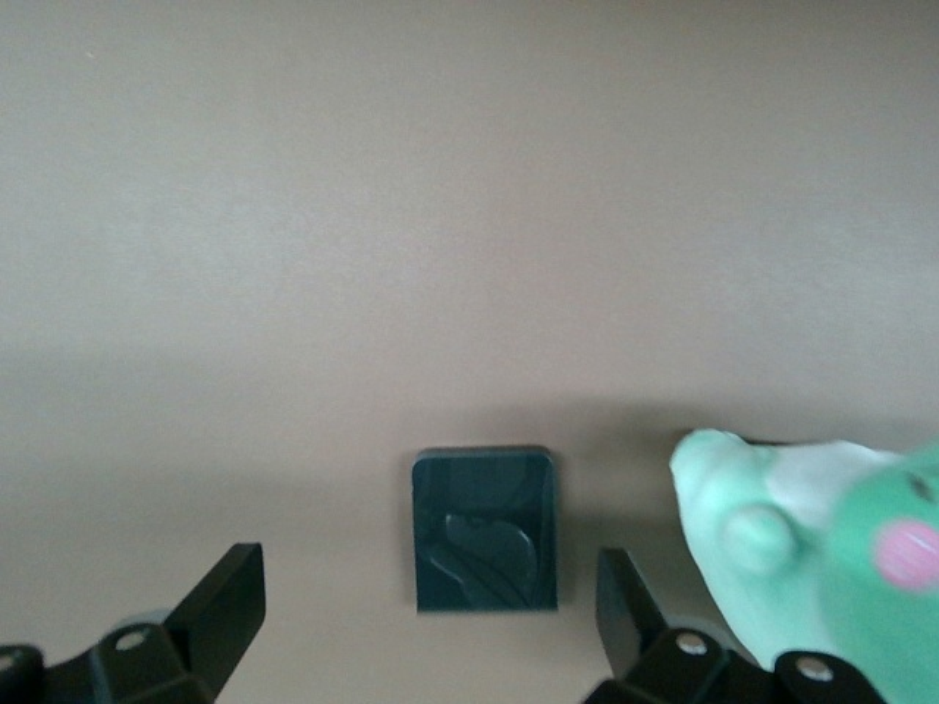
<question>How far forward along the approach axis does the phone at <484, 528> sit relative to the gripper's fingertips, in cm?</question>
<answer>12.1 cm or so.</answer>
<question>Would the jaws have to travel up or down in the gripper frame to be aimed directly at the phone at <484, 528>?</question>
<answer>It's down.</answer>
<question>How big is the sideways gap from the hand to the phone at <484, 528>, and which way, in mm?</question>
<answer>18 mm to the right, roughly.</answer>
